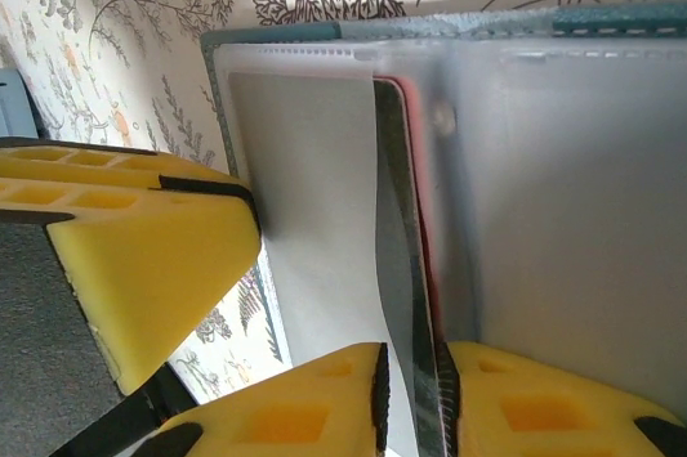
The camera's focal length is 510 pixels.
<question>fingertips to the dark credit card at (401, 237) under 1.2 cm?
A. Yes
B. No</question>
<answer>B. No</answer>
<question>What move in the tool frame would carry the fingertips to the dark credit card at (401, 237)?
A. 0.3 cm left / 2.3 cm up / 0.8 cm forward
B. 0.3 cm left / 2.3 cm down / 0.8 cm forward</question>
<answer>A. 0.3 cm left / 2.3 cm up / 0.8 cm forward</answer>
